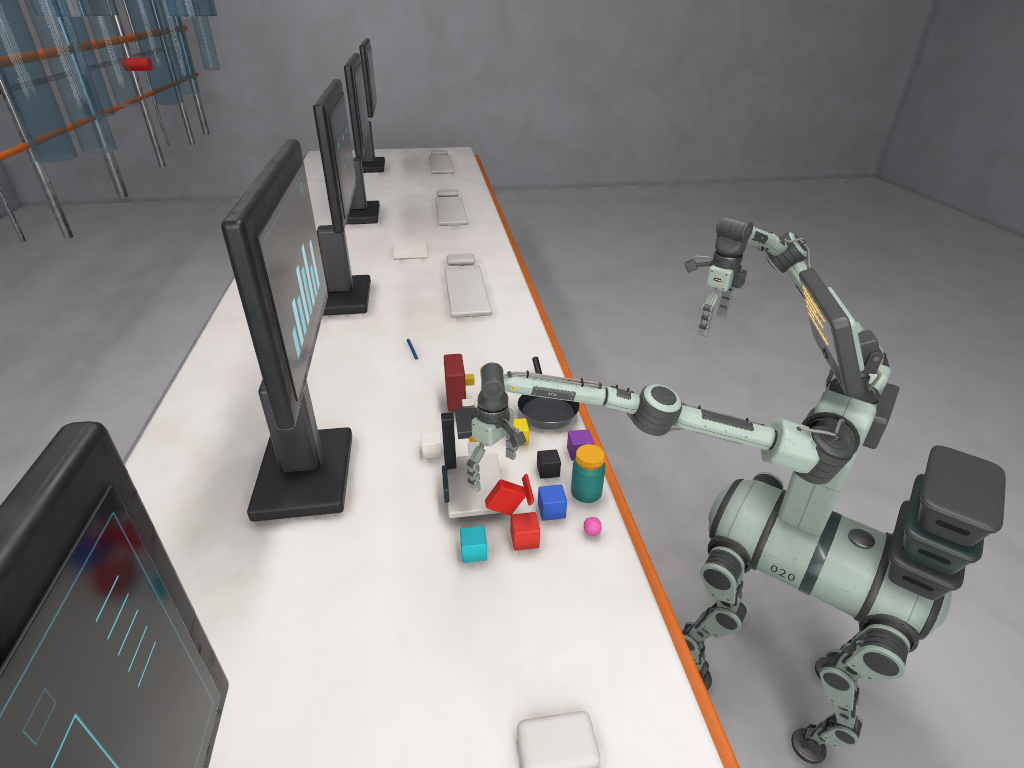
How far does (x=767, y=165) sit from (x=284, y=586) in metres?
7.088

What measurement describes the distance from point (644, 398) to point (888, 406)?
1.827 ft

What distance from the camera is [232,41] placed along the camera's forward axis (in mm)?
5319

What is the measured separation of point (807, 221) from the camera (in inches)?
222.14

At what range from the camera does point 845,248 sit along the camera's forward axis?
16.599ft

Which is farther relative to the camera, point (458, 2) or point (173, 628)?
point (458, 2)

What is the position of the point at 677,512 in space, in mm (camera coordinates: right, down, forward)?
(703, 546, 2488)

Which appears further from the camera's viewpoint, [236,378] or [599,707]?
[236,378]

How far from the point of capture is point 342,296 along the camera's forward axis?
7.619 feet

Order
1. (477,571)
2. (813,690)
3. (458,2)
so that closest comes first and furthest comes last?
(477,571)
(813,690)
(458,2)

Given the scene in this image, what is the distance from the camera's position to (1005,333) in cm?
382.2

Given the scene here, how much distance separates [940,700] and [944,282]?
3.744 meters

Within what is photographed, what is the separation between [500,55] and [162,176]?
3565 mm

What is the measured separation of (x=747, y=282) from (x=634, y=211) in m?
1.781

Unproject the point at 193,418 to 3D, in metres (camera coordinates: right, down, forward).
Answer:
(-0.939, 0.102, 1.726)

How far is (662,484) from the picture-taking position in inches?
103.47

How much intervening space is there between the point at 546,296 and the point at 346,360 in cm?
242.5

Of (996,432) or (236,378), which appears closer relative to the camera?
(236,378)

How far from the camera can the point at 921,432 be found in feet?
9.696

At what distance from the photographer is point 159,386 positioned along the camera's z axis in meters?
3.232

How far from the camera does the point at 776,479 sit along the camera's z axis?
178.2cm

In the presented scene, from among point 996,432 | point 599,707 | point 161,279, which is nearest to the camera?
point 599,707

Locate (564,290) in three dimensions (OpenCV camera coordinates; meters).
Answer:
(0.386, -0.687, 4.305)
